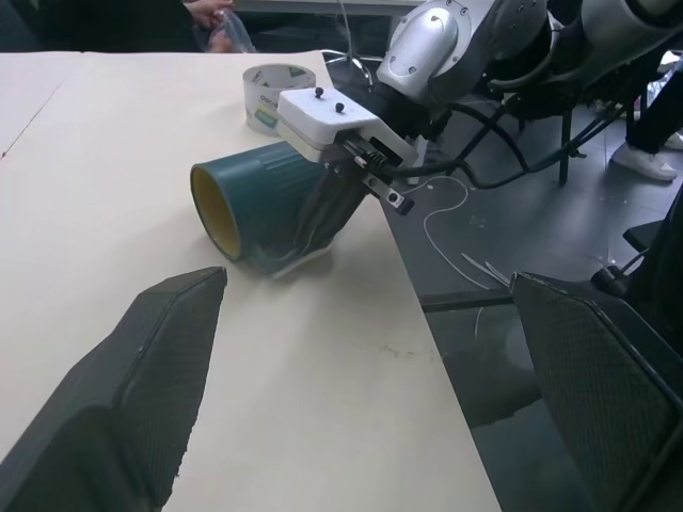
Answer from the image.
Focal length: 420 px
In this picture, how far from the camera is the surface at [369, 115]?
260 millimetres or so.

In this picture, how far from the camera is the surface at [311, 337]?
311 millimetres or so.

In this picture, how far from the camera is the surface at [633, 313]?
72 millimetres or so.

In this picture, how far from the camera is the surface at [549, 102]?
366 millimetres or so.

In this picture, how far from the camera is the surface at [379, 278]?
356 millimetres or so.

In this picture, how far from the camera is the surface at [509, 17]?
272 millimetres or so.

